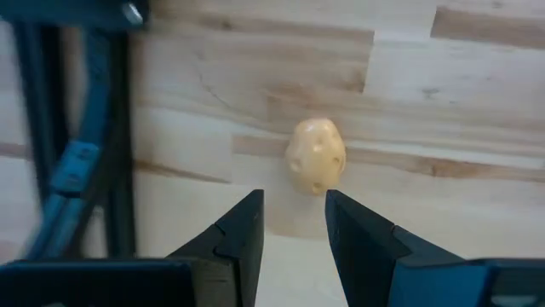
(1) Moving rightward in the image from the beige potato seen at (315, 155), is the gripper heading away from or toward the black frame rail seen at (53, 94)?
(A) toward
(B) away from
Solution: (B)
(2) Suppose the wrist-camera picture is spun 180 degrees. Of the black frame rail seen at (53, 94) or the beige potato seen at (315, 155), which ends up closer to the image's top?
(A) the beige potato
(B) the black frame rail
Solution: (A)
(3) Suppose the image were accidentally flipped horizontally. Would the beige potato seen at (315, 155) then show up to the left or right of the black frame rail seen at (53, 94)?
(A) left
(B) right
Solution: (A)
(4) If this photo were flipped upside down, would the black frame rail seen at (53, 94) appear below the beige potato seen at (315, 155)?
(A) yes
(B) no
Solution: (A)
